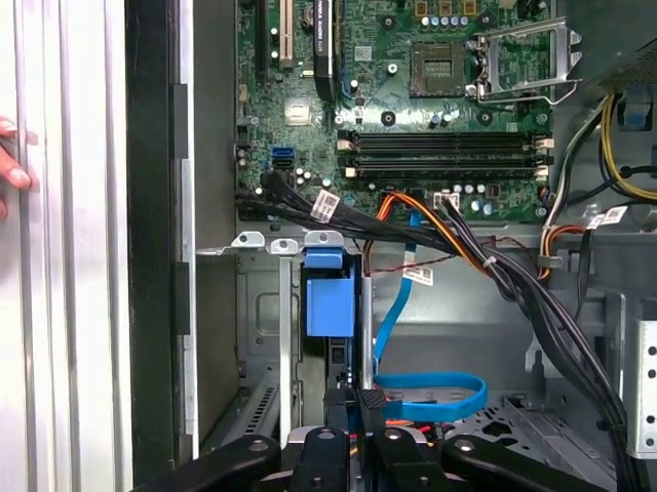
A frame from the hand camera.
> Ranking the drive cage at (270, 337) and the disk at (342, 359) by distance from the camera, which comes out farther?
The drive cage
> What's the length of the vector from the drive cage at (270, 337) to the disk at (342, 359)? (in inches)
6.4 in
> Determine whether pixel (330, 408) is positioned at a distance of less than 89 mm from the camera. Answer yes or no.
No
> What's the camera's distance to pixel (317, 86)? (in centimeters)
27.3 cm
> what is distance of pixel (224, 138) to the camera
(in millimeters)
288 mm
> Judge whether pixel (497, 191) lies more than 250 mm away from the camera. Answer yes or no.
Yes
